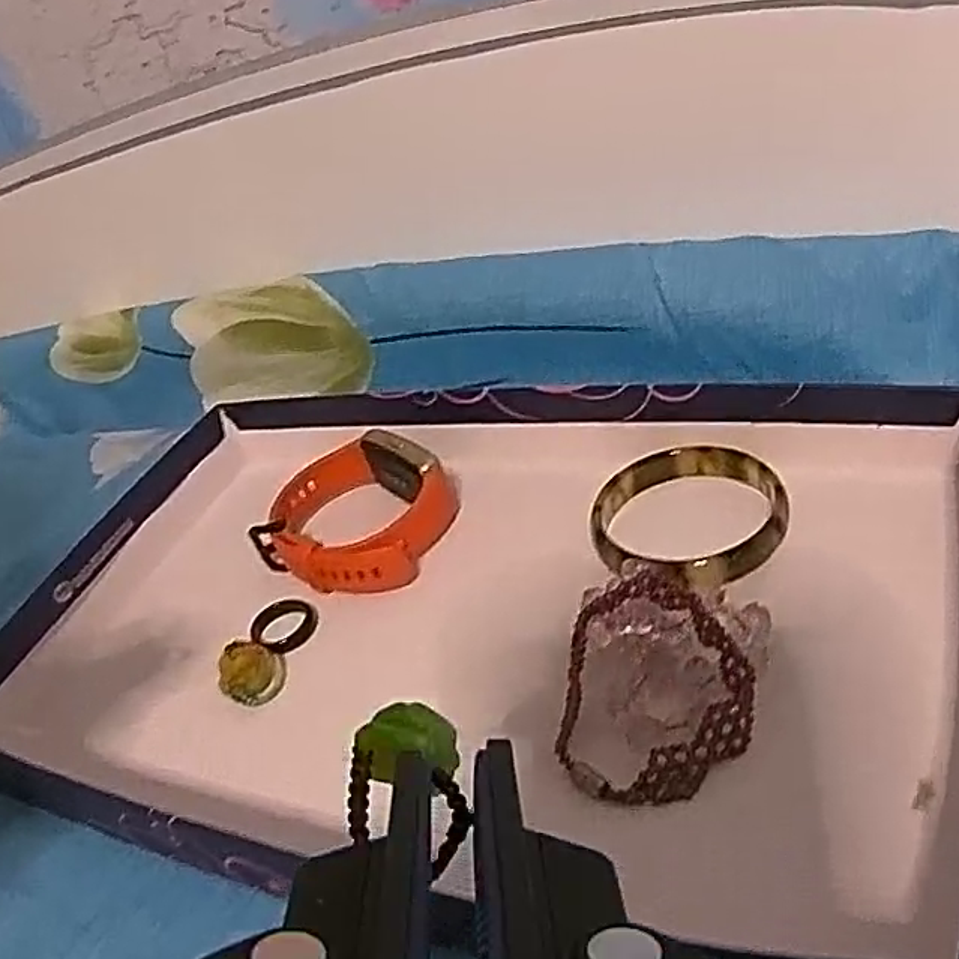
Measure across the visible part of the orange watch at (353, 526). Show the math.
Physical size ≈ 6.1 cm
Endpoints: (308, 585), (418, 444)
Apparent size = √((418 − 308)² + (585 − 444)²) = 179 px
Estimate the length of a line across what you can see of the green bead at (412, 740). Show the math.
Physical size ≈ 1.5 cm
Endpoints: (355, 747), (456, 735)
Apparent size = √((456 − 355)² + (747 − 735)²) = 102 px
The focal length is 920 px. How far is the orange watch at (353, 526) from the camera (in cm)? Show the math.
Depth = focal length × physical size / apparent size = 920 × 6.1 / 179 = 31.4 cm
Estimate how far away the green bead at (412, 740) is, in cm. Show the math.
Depth = focal length × physical size / apparent size = 920 × 1.5 / 102 = 13.5 cm
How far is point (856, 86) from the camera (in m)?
0.28
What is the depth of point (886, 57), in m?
0.27
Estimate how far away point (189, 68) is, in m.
0.39
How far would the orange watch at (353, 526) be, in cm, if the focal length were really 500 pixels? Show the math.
Depth = focal length × physical size / apparent size = 500 × 6.1 / 179 = 17.0 cm
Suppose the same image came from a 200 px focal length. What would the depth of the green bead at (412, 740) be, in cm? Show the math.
Depth = focal length × physical size / apparent size = 200 × 1.5 / 102 = 2.9 cm
